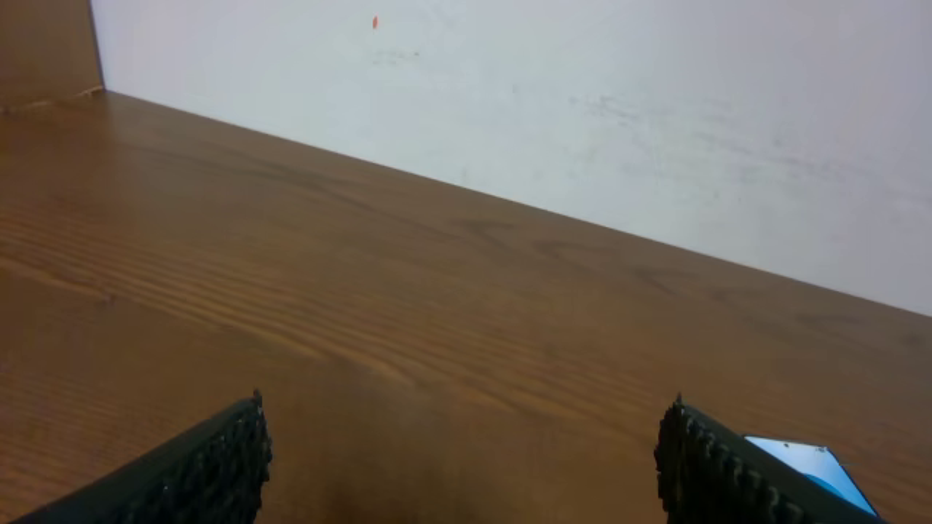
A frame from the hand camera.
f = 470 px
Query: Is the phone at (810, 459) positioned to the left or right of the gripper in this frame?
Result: Right
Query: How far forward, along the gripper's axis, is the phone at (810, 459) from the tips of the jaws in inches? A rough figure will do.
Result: 7 inches
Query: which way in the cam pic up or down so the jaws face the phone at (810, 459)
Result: Down
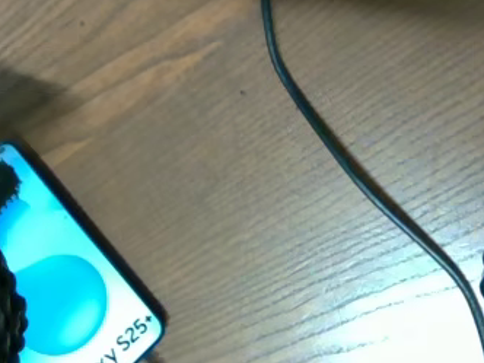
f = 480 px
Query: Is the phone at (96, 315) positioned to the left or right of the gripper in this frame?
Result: Left
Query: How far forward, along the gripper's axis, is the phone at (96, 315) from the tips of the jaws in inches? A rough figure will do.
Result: 5 inches
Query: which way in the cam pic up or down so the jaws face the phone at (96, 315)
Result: Down
